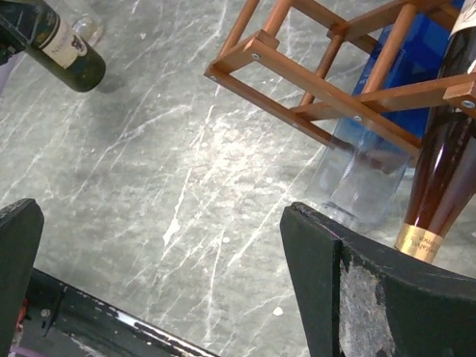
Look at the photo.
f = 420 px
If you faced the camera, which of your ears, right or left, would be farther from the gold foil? Right
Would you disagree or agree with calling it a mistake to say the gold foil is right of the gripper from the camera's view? Disagree
